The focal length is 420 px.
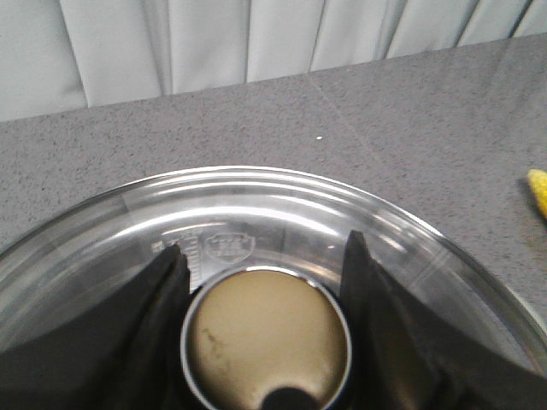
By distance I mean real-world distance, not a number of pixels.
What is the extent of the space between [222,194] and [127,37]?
286 mm

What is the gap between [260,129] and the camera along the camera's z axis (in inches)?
18.71

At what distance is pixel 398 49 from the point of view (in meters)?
0.616

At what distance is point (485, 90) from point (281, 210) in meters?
0.481

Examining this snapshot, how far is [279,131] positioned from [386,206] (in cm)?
28.0

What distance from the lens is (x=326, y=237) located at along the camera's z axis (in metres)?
0.216

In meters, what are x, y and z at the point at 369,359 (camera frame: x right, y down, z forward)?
(0.021, 0.039, 0.094)

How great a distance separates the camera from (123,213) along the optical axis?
206mm

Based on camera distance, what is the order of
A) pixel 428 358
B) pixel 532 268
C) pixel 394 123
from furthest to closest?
pixel 394 123
pixel 532 268
pixel 428 358

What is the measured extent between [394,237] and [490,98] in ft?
1.491

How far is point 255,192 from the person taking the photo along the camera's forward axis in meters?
0.223

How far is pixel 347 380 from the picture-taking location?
0.090 metres

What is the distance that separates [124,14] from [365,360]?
41.0cm

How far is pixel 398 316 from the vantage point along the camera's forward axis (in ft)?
0.278

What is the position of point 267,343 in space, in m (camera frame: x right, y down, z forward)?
(-0.001, 0.034, 0.092)

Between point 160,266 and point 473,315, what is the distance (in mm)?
152

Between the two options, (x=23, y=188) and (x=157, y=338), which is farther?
(x=23, y=188)

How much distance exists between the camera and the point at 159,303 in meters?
0.091

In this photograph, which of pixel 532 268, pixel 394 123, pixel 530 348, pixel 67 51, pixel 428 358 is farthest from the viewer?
pixel 394 123

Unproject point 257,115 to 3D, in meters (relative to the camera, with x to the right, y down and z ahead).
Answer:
(-0.019, -0.083, 0.492)

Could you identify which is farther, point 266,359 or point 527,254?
point 527,254

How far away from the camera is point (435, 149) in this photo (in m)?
0.482
